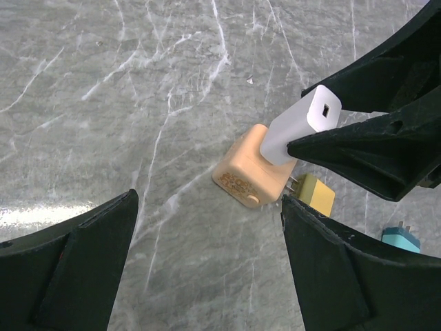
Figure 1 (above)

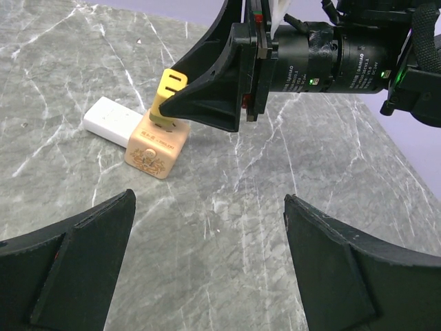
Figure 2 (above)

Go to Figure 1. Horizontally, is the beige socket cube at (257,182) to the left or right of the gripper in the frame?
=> Right
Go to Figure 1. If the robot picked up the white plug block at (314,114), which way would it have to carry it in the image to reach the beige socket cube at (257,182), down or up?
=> Down
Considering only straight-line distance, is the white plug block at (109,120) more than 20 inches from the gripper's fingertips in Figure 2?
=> No
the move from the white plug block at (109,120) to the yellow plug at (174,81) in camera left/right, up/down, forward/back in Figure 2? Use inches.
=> Right: 3.4 inches; up: 1.2 inches; back: 2.1 inches
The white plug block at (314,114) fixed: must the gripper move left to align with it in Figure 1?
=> No
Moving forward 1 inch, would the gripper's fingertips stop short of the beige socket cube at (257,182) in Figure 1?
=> Yes
